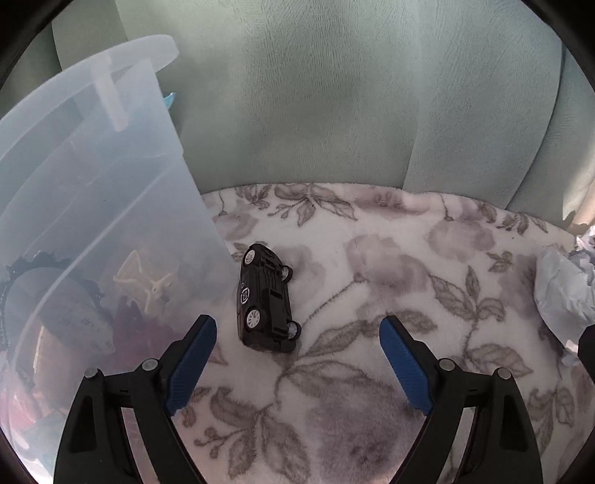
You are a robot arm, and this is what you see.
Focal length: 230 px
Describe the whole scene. A small black toy car lies on its side on a pale fabric printed with greyish flowers and leaves, with a gripper's two dark fingers with blue pads reaching in from the bottom. A translucent plastic container with some items inside stands on the left, and something white and crumpled is at the right edge. Behind the fabric is a grey-green padded surface, like the back of a sofa.
Guess how far the toy car at <266, 300> is from the lens. In cm, please. Leave out the unit. 13.2
Point <237, 236> closer than point <319, 68>? Write 1 for yes and 0 for no. 0
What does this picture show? A gripper with two blue-padded fingers is held over a floral fabric where a small black toy car lies on its side next to a translucent plastic container.
Depth estimate for the floral blanket at <391, 298>, please. In cm, please. Leave out the unit. 13.1
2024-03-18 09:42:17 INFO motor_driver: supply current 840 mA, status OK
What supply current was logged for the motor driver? 840 mA
Please identify which of point <324, 92> and point <305, 133> is nearest the camera. point <324, 92>
